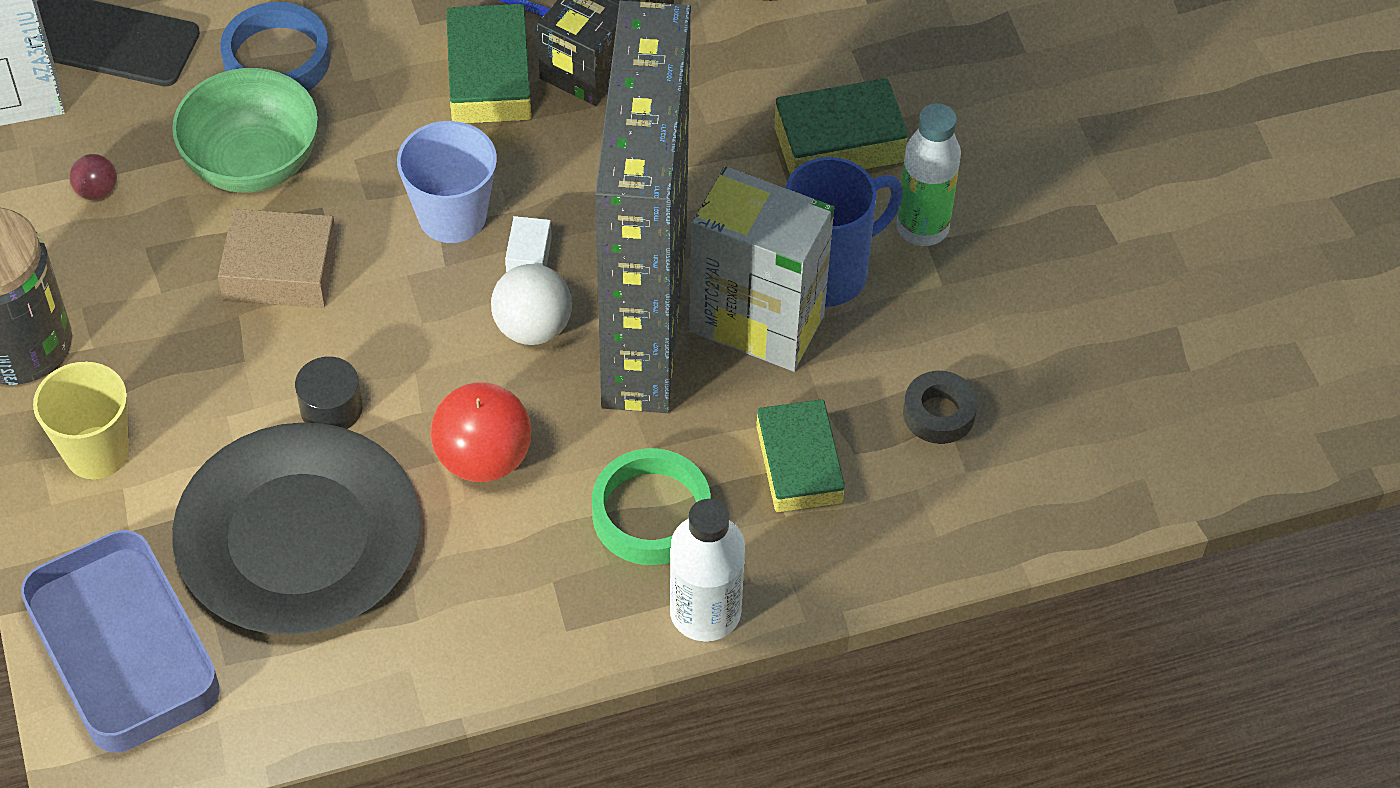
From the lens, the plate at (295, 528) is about 2.10 metres away.
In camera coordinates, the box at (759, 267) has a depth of 2.10 metres.
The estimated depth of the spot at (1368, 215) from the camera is 2.30 metres.
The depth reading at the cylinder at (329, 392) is 2.13 metres.
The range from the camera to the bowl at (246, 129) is 2.32 metres.
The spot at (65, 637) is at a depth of 2.05 metres.
